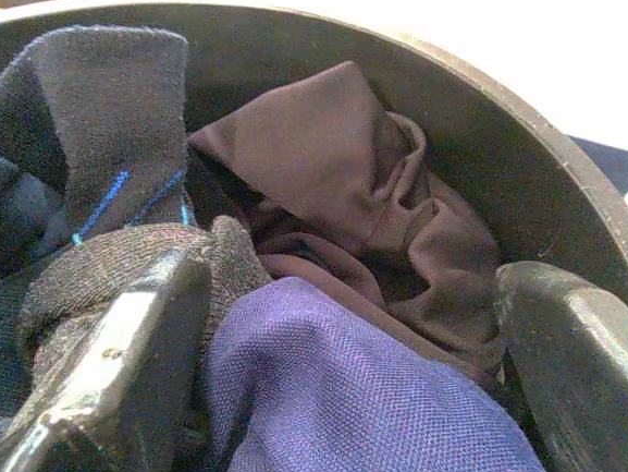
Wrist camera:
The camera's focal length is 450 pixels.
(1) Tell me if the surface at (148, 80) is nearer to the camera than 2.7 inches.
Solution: no
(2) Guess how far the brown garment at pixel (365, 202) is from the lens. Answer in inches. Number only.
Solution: 6.5
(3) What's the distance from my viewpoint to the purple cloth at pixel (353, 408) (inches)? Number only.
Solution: 2.9
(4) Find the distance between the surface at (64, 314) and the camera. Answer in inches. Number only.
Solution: 3.8
